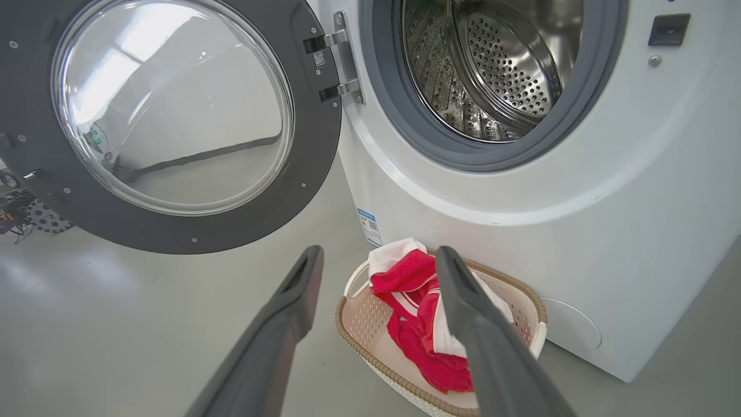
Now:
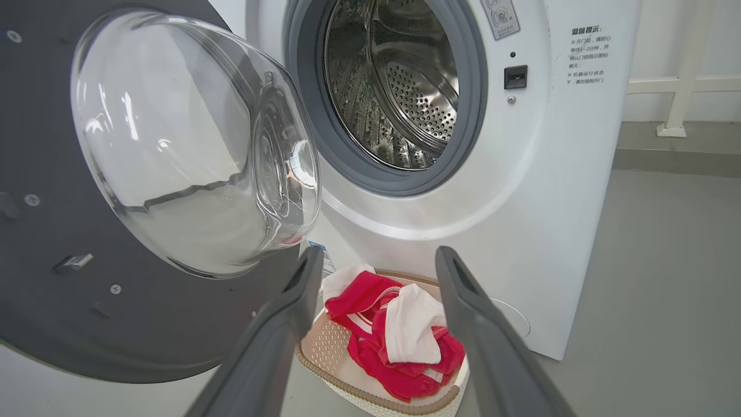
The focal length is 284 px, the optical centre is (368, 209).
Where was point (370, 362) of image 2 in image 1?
[410, 344]
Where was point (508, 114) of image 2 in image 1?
[645, 80]
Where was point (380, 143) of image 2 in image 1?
[448, 109]
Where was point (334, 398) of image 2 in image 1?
[368, 371]
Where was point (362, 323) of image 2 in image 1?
[406, 303]
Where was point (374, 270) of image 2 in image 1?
[426, 249]
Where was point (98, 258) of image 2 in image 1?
moved
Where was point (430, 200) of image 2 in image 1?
[506, 180]
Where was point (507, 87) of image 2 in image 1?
[652, 42]
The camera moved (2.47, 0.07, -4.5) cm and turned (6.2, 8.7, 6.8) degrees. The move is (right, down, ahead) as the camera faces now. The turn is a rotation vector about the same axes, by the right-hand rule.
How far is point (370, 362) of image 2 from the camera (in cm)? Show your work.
In image 1: (410, 344)
Lens distortion: small
Without the rotation = (410, 344) rotated by (-6.2, -8.7, -6.8) degrees = (386, 378)
Shift in x = 386 - 370 = 16 px
Pixels from centre = 386 - 368 = 18 px
Depth = (focal length * move right - pixels from centre * move ahead) / shift = (284 * 2.47 - 18 * (-4.5)) / 16 = (701.48 - (-81)) / 16 = 782.48 / 16 = 48.9 cm
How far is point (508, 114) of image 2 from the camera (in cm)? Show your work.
In image 1: (645, 80)
Lens distortion: too large to triangulate
Estimated depth ≈ 31.3 cm
